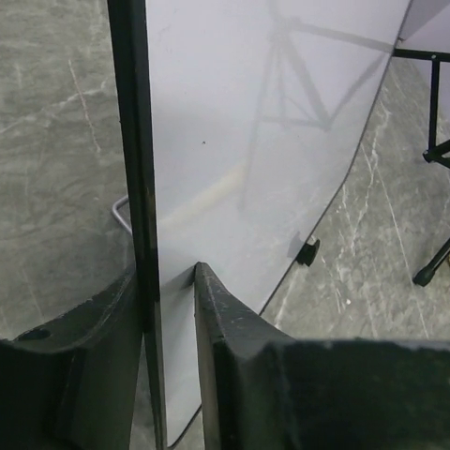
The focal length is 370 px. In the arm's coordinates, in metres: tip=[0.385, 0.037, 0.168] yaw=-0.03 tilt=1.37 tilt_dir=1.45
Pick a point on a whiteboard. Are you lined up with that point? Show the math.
Whiteboard: at (264, 86)
Going straight down, the gripper lands at: (170, 270)
Error right in the image ≈ 0.012 m
Error up in the image ≈ 0.059 m
Image right, in the arm's axes = (cos(yaw), sin(yaw)) = (cos(-0.03), sin(-0.03)) = (1.000, -0.030)
Image up, in the arm's axes = (-sin(yaw), cos(yaw)) = (0.030, 1.000)
Move = error right × image right + error up × image up = 0.012 × (1.000, -0.030) + 0.059 × (0.030, 1.000) = (0.014, 0.059) m
New position = tip + move = (0.385, 0.037) + (0.014, 0.059) = (0.399, 0.096) m
Distance to move = √(0.014² + 0.059²) = 0.061 m
Lined up (within 0.02 m)? 0.061 ≥ 0.02, so no
